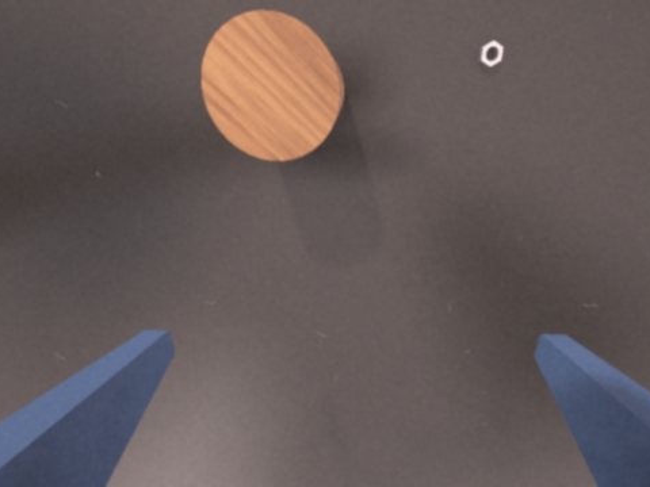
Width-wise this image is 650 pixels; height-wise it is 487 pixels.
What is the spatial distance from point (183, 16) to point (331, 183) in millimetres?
107

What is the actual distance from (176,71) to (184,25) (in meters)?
0.02

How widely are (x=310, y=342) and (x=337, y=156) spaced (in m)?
0.14

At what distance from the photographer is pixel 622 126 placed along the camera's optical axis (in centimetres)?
17.2

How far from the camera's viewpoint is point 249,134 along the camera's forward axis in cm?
12.5

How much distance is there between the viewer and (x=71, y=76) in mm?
187

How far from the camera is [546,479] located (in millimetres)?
306

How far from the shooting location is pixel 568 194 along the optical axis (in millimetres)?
190

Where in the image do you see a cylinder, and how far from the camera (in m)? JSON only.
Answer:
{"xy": [271, 85], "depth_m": 0.117}

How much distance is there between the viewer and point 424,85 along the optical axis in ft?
0.57

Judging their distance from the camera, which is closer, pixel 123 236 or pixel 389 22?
pixel 389 22

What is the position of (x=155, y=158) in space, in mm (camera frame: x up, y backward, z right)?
(48, -202, -94)

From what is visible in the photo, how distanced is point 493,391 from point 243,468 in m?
0.23

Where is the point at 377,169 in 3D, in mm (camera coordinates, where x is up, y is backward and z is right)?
(43, -194, 31)

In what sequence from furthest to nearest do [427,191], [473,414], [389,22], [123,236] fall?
[473,414], [123,236], [427,191], [389,22]

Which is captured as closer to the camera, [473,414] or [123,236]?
[123,236]

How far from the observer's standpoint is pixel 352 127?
7.30 inches

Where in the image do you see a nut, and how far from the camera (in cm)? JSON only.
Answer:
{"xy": [496, 57], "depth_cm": 16.2}

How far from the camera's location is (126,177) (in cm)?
20.8
